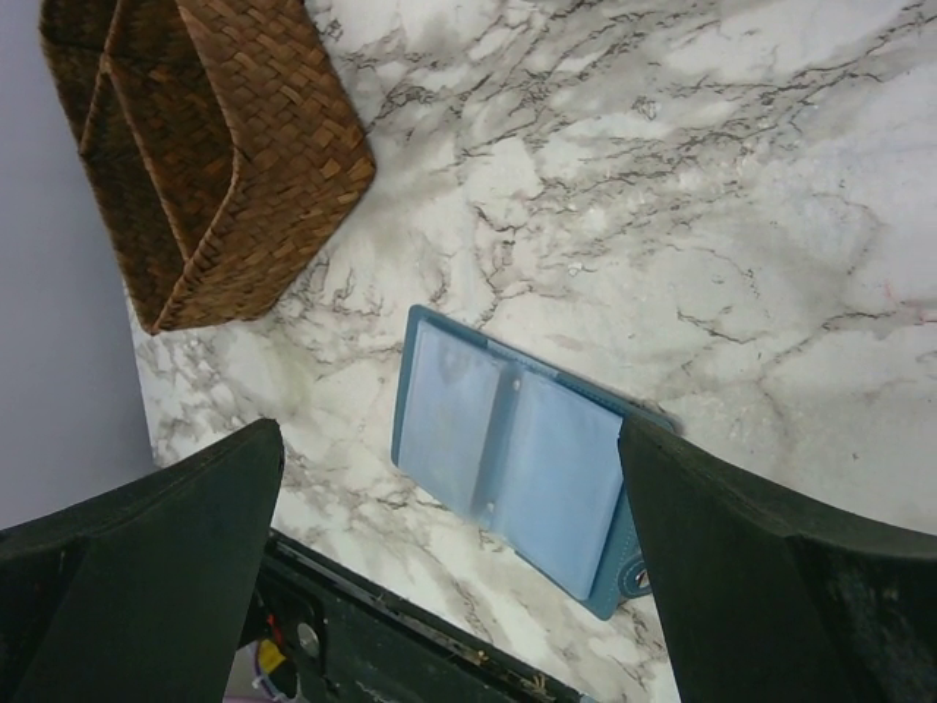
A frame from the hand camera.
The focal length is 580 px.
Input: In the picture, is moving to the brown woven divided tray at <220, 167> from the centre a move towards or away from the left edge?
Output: towards
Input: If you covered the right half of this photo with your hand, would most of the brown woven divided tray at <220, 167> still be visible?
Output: yes
